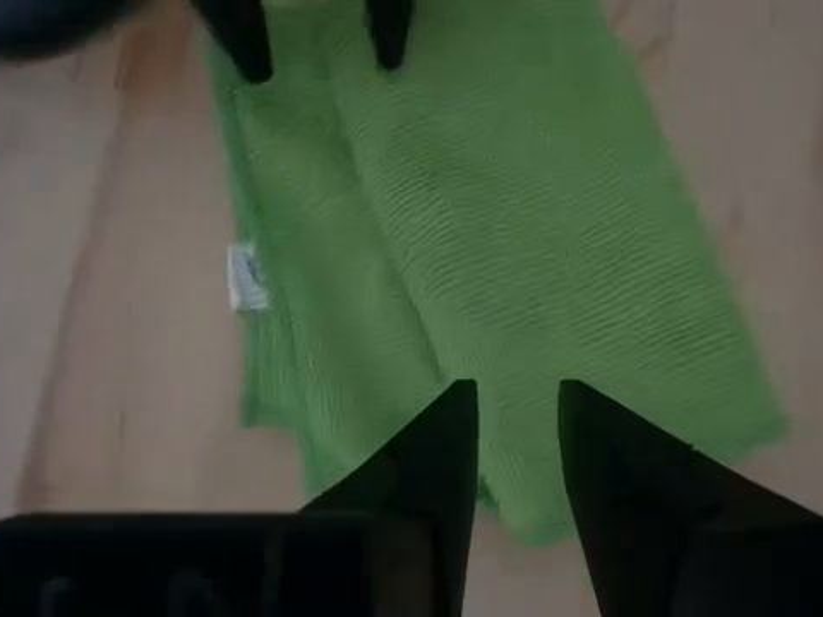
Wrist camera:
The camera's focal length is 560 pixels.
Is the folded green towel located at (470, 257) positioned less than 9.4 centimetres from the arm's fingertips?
Yes

